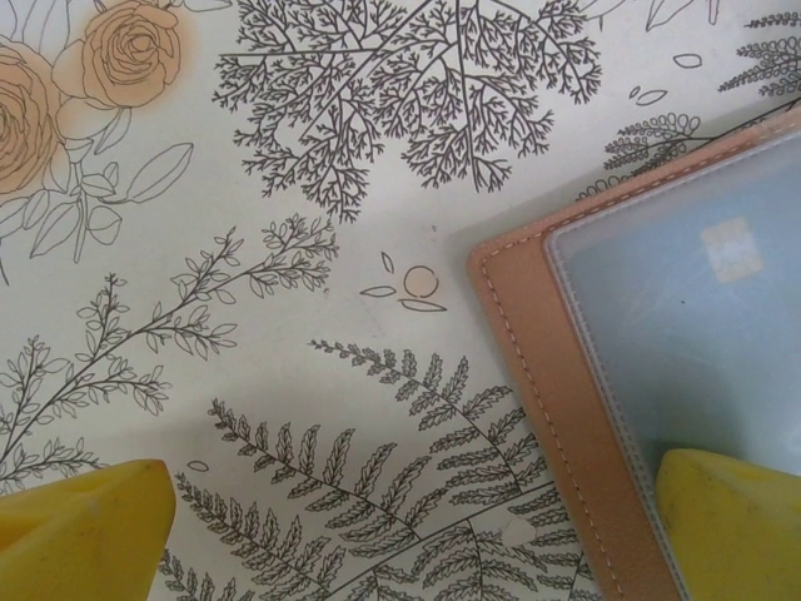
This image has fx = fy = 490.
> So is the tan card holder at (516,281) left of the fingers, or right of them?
Easy: right.
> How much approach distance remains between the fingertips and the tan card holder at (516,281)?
Approximately 2.2 centimetres.
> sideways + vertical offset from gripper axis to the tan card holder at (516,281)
It's 2.1 centimetres to the right and 3.2 centimetres up in the gripper's frame.
